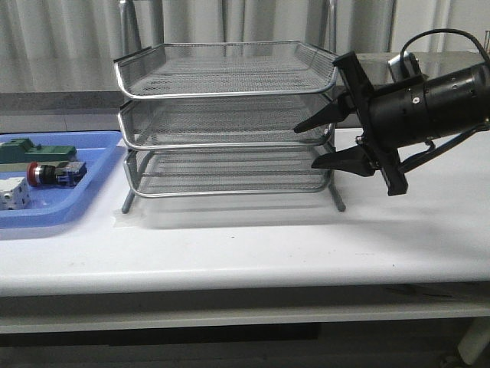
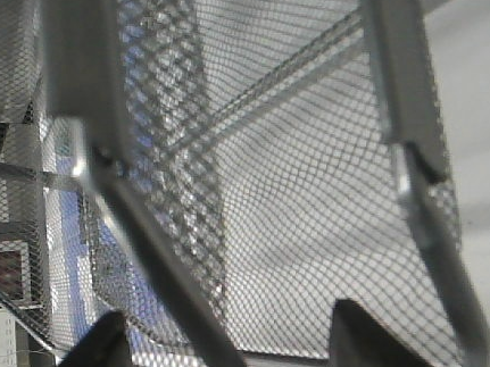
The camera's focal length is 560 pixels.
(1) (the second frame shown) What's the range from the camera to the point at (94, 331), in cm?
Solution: 10.1
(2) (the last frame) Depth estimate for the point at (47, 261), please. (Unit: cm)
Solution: 30.0
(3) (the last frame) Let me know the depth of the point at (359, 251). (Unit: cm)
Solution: 23.0
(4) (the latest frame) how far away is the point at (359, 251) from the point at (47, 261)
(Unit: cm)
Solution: 17.0
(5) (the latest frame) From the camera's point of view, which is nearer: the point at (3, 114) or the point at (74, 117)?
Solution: point at (74, 117)
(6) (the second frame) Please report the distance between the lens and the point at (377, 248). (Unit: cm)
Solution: 22.2
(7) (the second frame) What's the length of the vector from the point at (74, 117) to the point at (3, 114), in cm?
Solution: 26.9
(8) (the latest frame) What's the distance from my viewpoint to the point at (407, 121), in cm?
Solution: 9.9
